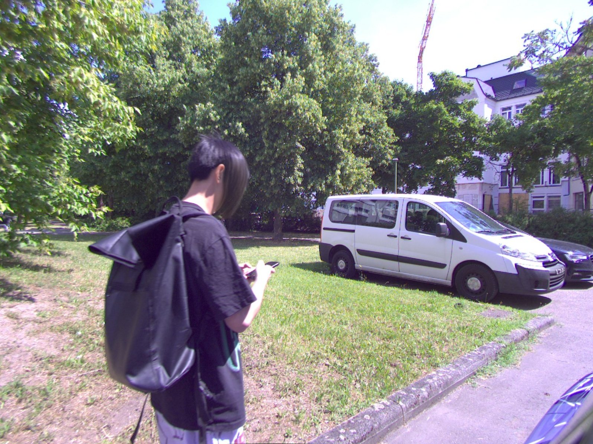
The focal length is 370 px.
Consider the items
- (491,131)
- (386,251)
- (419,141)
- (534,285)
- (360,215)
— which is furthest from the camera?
(419,141)

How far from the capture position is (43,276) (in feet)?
14.0

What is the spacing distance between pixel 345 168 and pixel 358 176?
0.67 m

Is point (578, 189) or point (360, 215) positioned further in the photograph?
point (578, 189)

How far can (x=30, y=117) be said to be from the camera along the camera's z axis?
5380 millimetres

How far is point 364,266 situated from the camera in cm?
830

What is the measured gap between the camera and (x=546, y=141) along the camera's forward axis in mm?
20884

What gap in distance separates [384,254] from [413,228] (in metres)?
0.82

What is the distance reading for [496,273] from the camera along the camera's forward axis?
20.8 ft

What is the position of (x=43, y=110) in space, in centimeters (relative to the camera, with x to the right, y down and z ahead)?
(-391, -166, 545)

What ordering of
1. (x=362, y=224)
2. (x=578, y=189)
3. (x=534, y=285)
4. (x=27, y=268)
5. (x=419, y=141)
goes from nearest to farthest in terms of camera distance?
(x=27, y=268)
(x=534, y=285)
(x=362, y=224)
(x=419, y=141)
(x=578, y=189)

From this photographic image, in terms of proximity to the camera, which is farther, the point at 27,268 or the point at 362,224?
the point at 362,224

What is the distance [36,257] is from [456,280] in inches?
275

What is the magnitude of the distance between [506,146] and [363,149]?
31.0 ft

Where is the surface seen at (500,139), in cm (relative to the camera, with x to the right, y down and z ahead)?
(1078, -421, 2011)

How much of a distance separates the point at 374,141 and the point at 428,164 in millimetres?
3829

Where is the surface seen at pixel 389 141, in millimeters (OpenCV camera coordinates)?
(5443, -4597, 21950)

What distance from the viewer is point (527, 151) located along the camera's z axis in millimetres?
20994

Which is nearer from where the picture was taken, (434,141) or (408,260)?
(408,260)

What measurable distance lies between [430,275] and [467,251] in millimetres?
858

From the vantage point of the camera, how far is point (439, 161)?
21469mm

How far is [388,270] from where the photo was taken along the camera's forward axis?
7.84 m

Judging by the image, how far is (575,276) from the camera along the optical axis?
7.79 meters
